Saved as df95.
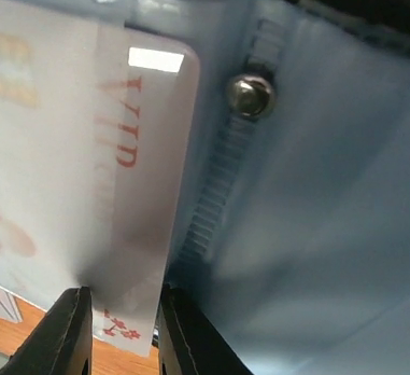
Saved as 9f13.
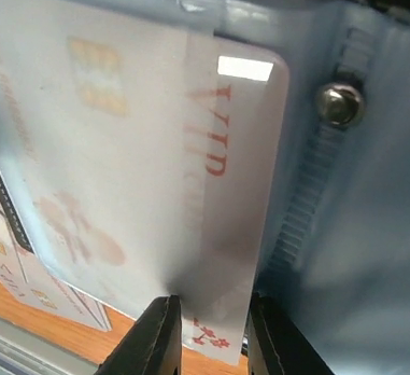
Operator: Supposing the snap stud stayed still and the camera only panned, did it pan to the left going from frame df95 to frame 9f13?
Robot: yes
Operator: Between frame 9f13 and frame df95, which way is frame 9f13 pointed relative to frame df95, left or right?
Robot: left
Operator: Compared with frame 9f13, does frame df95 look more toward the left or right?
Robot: right
